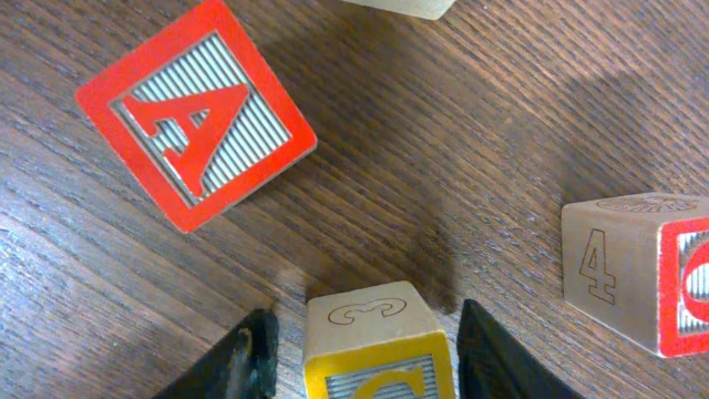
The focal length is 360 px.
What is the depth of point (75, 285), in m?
0.093
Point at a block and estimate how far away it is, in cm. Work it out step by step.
Position in the image: (374, 353)
Edges: (306, 340), (445, 340)
Span in the image = 445 − 306 = 139 px
Physical span ≈ 2.9 cm
Distance = focal length × physical span / span in the image = 360 × 2.9 / 139 = 7.5 cm
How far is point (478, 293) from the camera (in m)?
0.104
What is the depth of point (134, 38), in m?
0.088
